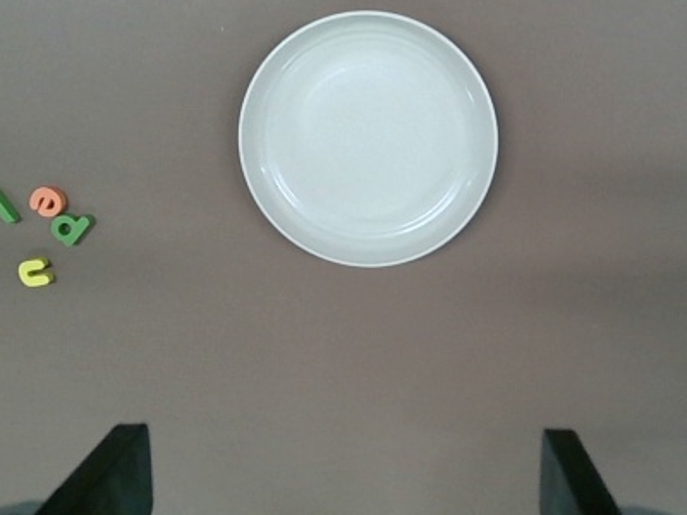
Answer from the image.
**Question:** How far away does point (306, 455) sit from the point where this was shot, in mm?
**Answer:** 636mm

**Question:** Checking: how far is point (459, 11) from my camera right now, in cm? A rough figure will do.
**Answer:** 49cm

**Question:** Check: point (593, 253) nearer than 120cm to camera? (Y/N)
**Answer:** Y

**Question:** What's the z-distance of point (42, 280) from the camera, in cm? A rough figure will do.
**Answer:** 60cm

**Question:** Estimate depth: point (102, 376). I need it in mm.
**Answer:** 630mm

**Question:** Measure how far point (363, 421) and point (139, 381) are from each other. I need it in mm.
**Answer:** 205mm

